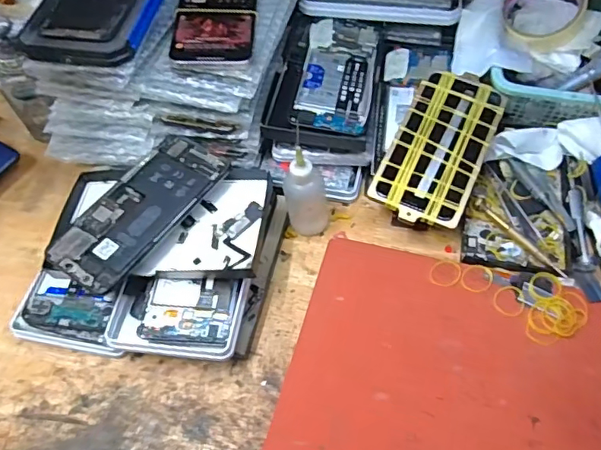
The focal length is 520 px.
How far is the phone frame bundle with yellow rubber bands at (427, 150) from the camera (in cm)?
48.8
